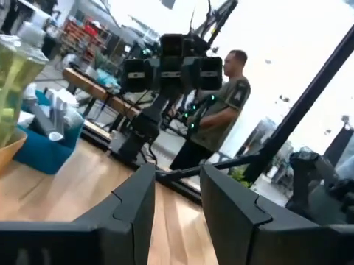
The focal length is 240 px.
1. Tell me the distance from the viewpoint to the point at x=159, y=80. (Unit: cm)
46 centimetres
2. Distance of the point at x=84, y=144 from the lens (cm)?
66 centimetres
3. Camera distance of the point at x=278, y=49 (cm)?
365 centimetres
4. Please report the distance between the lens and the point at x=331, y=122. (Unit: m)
3.58 metres
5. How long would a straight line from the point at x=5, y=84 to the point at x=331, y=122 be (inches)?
161 inches
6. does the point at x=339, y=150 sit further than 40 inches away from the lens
yes
